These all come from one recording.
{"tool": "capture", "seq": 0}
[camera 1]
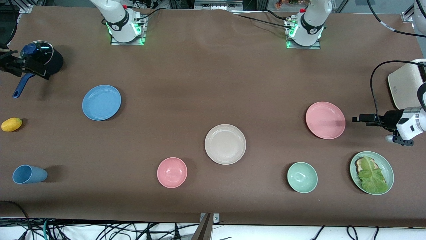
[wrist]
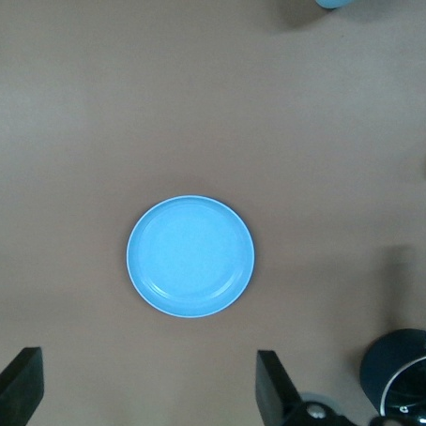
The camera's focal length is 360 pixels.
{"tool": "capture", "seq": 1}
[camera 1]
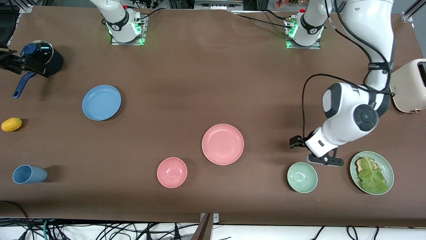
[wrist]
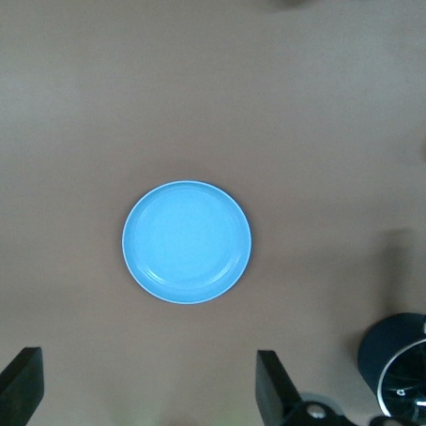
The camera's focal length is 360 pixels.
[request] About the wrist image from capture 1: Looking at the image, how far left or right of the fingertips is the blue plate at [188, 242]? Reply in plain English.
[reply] About 3.2 centimetres right.
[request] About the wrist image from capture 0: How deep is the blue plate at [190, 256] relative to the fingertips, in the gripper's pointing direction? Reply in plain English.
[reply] 41.1 centimetres.
